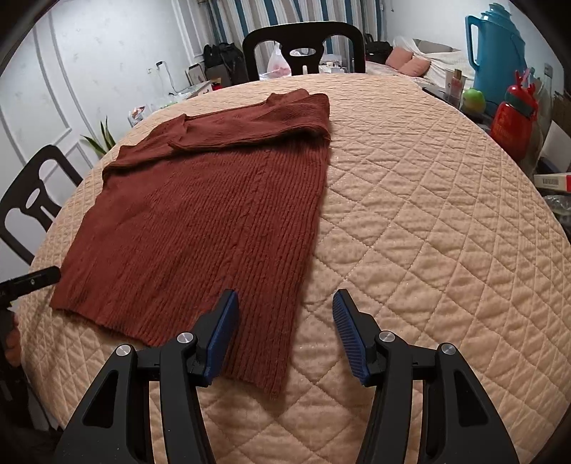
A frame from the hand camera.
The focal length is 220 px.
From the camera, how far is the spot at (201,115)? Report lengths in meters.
Somewhere near 0.347 meters.
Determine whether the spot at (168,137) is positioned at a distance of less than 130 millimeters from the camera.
No
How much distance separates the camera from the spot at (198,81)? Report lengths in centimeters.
Around 251.4 centimeters.
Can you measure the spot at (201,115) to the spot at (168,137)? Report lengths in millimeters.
I get 97 millimeters.
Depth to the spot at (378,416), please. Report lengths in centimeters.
Estimated at 4.2 centimeters.
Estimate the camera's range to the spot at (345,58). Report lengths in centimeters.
About 257.8 centimeters from the camera.
